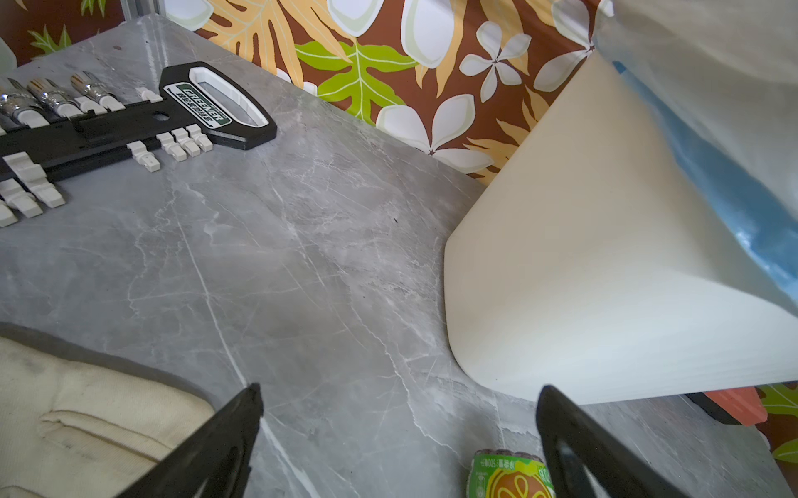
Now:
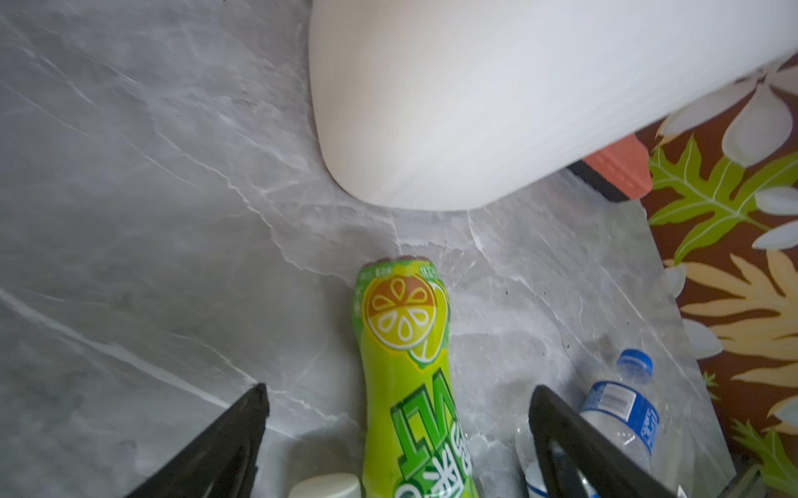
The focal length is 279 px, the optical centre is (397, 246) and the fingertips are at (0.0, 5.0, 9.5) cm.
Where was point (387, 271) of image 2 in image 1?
[510, 465]
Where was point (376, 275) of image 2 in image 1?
[500, 466]
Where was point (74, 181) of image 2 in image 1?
[307, 337]
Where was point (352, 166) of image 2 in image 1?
[478, 358]
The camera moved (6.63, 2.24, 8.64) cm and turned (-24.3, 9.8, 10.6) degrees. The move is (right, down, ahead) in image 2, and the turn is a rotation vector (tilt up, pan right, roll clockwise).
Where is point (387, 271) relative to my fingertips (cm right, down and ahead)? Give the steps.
Match in image 1: (510, 465)
Lens distortion: small
Without the rotation = (510, 465) rotated by (24.3, -9.8, -10.6) degrees = (463, 295)
Parallax in x = 463 - 387 = 76 px
Pixels from centre = 463 - 397 = 66 px
Depth = (focal length * move right - pixels from centre * move ahead) / parallax = (279 * 6.63 - 66 * 8.64) / 76 = (1849.77 - 570.24) / 76 = 1279.53 / 76 = 16.8 cm
Right of the camera = (x - centre x) * depth / focal length = (387 - 397) * 16.8 / 279 = -0.6 cm
Down from the camera = (y - centre y) * depth / focal length = (271 - 246) * 16.8 / 279 = 1.5 cm
Offset = (right, down, depth) - fingertips = (-0.6, 1.5, 16.8) - (0.0, 5.0, 9.5) = (-0.6, -3.5, 7.3) cm
If I closed now, would that point be between the fingertips? no
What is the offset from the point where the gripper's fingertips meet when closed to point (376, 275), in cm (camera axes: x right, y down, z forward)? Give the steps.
Match in image 1: (500, 466)
Lens distortion: small
Without the rotation = (500, 466) rotated by (24.3, -9.8, -10.6) degrees = (455, 297)
Parallax in x = 455 - 376 = 79 px
Pixels from centre = 455 - 397 = 58 px
Depth = (focal length * move right - pixels from centre * move ahead) / parallax = (279 * 6.63 - 58 * 8.64) / 79 = (1849.77 - 501.12) / 79 = 1348.65 / 79 = 17.1 cm
Right of the camera = (x - centre x) * depth / focal length = (376 - 397) * 17.1 / 279 = -1.3 cm
Down from the camera = (y - centre y) * depth / focal length = (275 - 246) * 17.1 / 279 = 1.8 cm
Offset = (right, down, depth) - fingertips = (-1.3, 1.8, 17.1) - (0.0, 5.0, 9.5) = (-1.3, -3.2, 7.6) cm
If I closed now, would that point be between the fingertips? no
